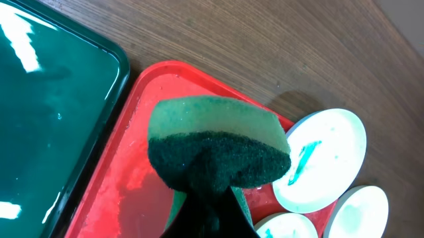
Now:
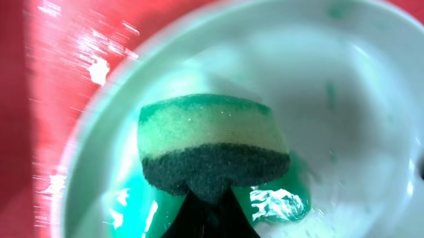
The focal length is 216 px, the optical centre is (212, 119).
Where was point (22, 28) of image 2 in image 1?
[119, 139]
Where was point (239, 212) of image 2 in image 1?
on the gripper
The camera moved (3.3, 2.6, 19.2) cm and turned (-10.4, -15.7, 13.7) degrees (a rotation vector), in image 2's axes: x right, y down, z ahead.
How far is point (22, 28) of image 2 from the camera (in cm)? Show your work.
Match in image 1: (119, 139)
Lens distortion: small
Corrected for the turn = (119, 139) rotated by (10.4, 15.7, -13.7) degrees = (185, 113)
Shift in x = 185 - 22 = 163 px
Pixels from centre = 185 - 212 = -27 px
Depth = (focal length * move right - pixels from centre * move ahead) / shift = (216 * 3.3 - (-27) * 19.2) / 163 = (712.8 - (-518.4)) / 163 = 1231.2 / 163 = 7.6 cm
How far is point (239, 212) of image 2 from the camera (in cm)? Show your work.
Match in image 1: it moves with the camera, so can't triangulate
Estimated depth: about 6.8 cm
